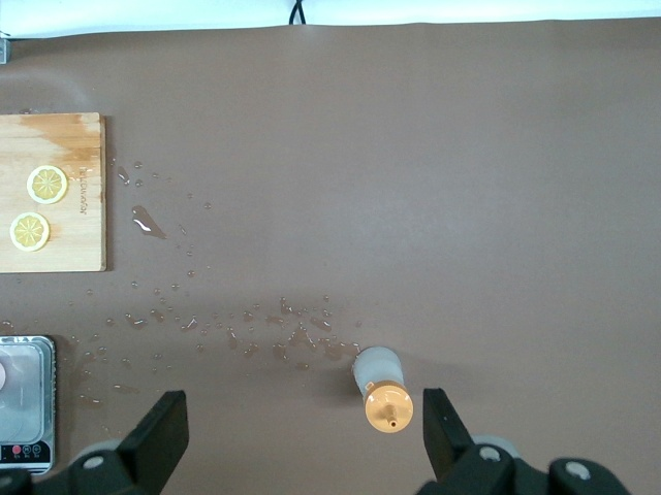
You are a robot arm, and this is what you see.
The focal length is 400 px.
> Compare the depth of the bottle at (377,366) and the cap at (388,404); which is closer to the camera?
the cap
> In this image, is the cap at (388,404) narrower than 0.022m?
no
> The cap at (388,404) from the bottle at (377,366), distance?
0.080m
